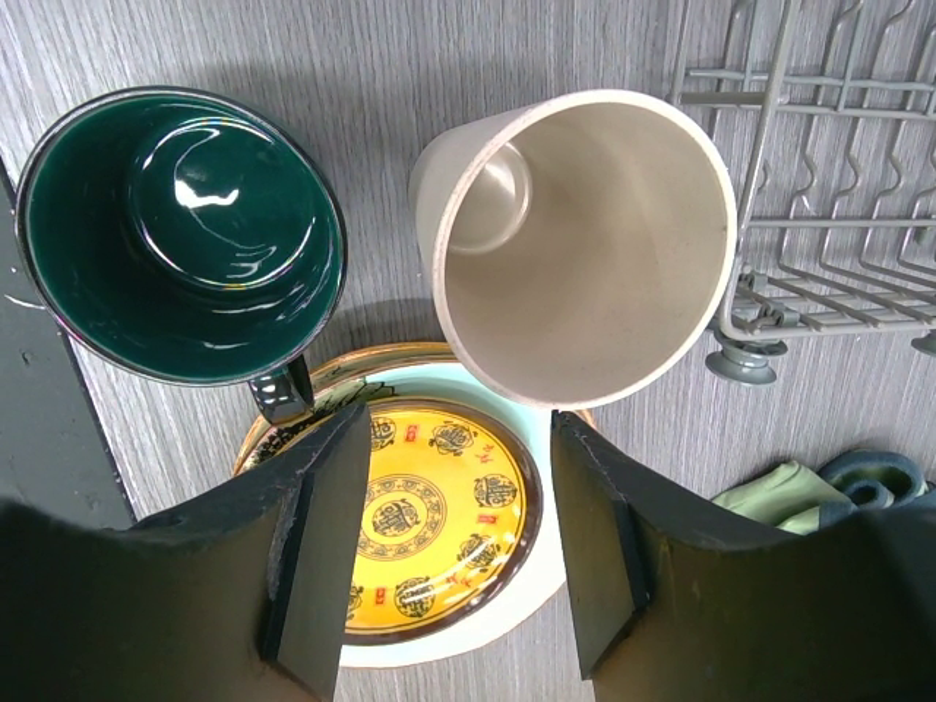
- Suppose the dark green mug seen at (x=180, y=230) is rotated so it points at the beige cup seen at (x=576, y=233). Does it then point right or left in the camera's view? Return JSON.
- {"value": "right"}
- If the image were flipped top to bottom before planning, on which side, right or left, would the dark green mug seen at (x=180, y=230) appear? Return JSON.
- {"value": "left"}
